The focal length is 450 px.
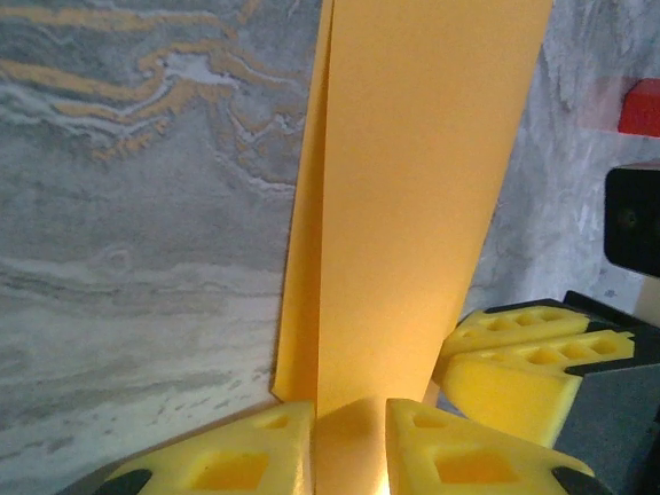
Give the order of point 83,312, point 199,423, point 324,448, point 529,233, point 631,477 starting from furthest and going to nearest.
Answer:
point 529,233
point 631,477
point 324,448
point 199,423
point 83,312

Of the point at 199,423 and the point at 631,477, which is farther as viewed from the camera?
the point at 631,477

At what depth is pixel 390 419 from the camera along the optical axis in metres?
0.080

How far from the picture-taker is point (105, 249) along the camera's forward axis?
5.8 cm

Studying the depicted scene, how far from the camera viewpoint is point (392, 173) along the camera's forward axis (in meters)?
0.103

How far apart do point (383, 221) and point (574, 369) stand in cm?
7.9

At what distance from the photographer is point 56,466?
0.061 meters

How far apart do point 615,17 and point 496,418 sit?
0.221m

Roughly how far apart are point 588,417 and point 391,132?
0.104 meters

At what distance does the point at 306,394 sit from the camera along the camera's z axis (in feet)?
0.326

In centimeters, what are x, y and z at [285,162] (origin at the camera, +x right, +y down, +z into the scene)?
(-0.8, -1.5, 7.8)

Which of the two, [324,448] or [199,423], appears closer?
[199,423]

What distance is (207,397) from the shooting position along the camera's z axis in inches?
3.15

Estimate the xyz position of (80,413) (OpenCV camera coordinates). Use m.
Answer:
(-0.034, 0.023, 0.062)

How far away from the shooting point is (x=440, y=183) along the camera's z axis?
0.401ft

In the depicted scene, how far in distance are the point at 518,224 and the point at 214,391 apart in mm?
164

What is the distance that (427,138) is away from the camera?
0.364 ft

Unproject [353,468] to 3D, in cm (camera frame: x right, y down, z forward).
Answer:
(0.6, 6.0, 12.1)

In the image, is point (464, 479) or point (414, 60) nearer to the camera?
point (464, 479)

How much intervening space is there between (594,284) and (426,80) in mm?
513

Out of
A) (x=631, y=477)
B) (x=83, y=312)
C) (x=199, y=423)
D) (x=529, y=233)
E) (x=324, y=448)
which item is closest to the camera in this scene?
(x=83, y=312)

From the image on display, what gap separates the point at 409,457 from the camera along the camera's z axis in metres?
0.065

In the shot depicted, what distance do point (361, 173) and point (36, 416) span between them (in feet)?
0.225
